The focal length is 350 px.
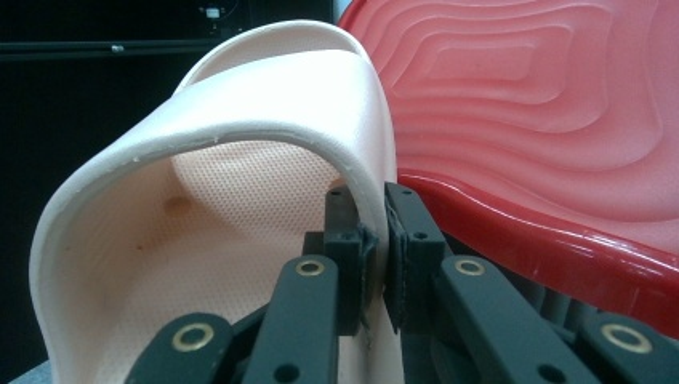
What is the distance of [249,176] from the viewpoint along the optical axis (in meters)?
0.180

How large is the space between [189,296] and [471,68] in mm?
222

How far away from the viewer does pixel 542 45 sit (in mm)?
227

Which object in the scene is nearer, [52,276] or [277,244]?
[52,276]

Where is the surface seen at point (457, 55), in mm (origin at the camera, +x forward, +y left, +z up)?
(252, -86, 99)

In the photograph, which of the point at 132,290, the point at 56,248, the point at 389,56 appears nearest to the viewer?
the point at 56,248

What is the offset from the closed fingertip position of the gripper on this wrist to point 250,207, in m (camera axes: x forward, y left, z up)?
(0.064, 0.053, -0.001)

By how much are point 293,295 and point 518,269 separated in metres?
0.110

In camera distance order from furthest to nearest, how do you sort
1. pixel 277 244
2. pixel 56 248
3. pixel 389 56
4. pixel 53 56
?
pixel 53 56 → pixel 389 56 → pixel 277 244 → pixel 56 248

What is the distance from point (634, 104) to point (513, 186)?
3.01 inches

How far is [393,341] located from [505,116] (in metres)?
0.164

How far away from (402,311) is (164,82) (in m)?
1.214

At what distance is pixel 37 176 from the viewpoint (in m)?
0.868

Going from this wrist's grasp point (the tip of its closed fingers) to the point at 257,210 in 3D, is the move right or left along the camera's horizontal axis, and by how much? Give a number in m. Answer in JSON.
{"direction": "left", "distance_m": 0.050}

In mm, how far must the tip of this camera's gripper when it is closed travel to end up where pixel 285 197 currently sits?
74

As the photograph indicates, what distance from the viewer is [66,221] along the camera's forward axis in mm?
89

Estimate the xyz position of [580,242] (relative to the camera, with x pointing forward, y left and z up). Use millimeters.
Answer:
(123, -86, -18)

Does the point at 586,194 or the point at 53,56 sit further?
the point at 53,56

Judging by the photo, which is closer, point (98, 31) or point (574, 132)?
point (574, 132)

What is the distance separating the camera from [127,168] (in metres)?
0.086

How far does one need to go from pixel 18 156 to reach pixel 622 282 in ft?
3.694

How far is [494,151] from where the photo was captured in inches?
7.67

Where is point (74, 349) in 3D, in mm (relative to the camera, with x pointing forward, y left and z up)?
(103, 79, -47)

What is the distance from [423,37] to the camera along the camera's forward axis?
0.279m

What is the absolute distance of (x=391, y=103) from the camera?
0.249 m

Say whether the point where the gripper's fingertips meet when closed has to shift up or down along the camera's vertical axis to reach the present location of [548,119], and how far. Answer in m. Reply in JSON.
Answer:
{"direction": "up", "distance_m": 0.047}

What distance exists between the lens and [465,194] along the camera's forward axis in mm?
159
